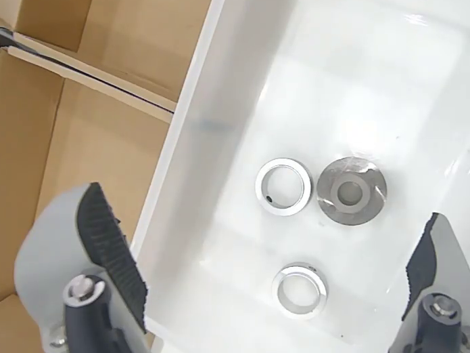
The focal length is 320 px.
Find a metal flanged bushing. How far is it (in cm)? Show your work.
Position in the image: (349, 188)
Edges: (316, 191), (386, 191)
Span in the image = 386 − 316 = 70 px
Real span ≈ 5.4 cm
Distance = focal length × real span ÷ span in the image = 320 × 5.4 ÷ 70 = 24.7 cm
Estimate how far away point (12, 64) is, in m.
0.308
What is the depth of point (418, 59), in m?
0.245
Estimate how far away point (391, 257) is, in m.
0.268
